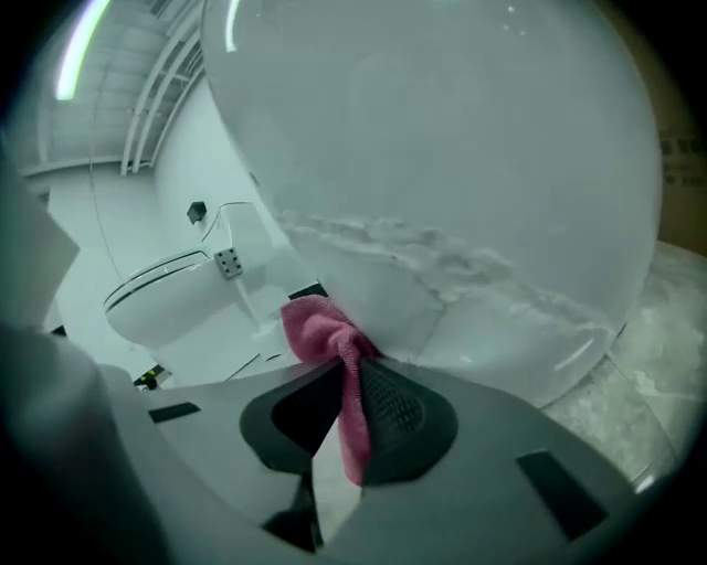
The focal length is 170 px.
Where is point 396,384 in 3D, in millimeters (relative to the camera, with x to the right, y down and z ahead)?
(19, 48, 70)

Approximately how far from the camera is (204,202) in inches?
37.99

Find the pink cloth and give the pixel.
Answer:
(314, 329)

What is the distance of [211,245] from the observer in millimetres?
636

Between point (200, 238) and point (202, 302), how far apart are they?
3.659 ft

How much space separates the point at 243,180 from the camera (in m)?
0.82

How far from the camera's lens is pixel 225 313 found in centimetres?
51.1

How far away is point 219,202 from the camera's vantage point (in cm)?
92.7

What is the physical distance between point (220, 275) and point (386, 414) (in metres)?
0.62

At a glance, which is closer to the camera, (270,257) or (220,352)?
(220,352)

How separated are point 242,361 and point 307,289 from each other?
503 millimetres

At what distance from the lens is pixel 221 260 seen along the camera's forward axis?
0.44m

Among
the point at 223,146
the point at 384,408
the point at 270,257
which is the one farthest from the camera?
the point at 223,146

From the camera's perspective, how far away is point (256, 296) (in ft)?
2.05

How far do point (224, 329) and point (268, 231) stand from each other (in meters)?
0.59

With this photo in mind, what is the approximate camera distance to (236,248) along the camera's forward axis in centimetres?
54.4

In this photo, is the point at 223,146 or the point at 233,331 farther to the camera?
the point at 223,146

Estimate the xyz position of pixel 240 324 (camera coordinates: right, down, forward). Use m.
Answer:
(-0.421, 0.163, 0.540)

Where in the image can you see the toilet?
(166, 302)
